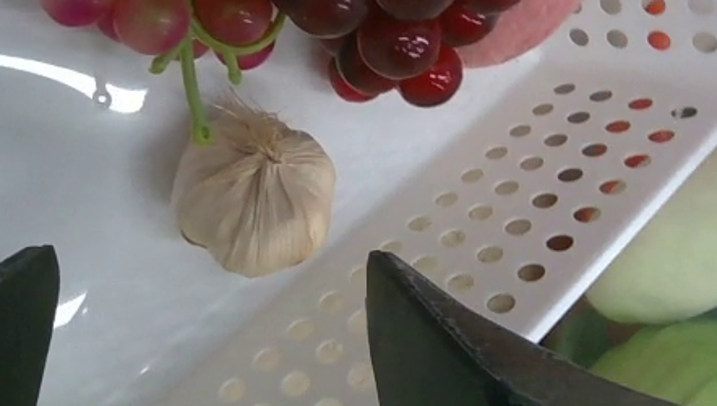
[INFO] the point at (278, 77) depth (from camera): 0.223 m
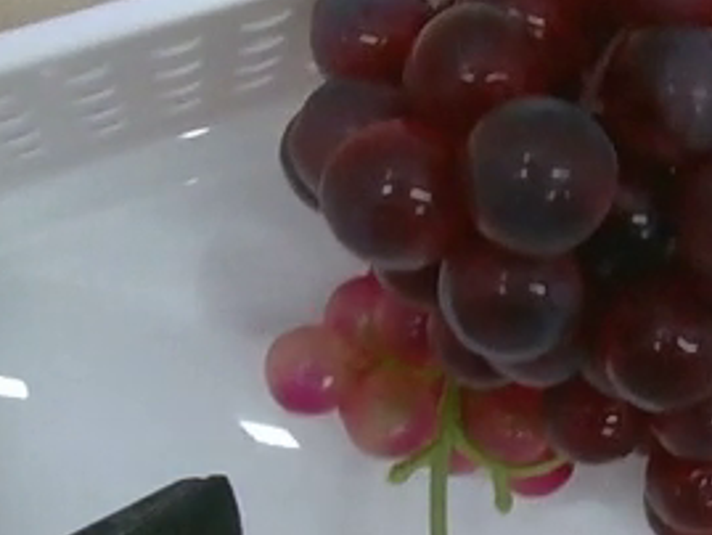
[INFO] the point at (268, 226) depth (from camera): 0.265 m
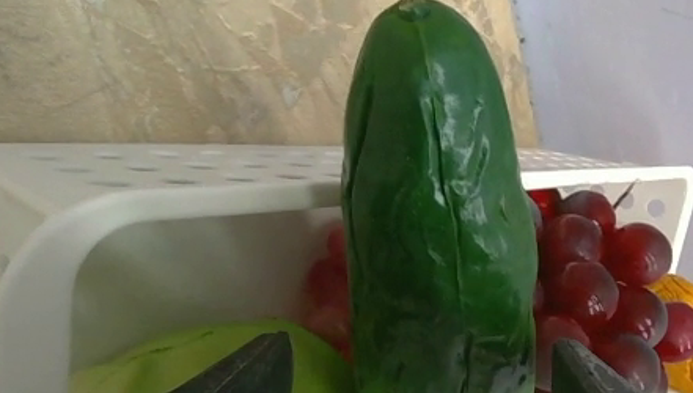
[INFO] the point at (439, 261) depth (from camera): 0.119 m
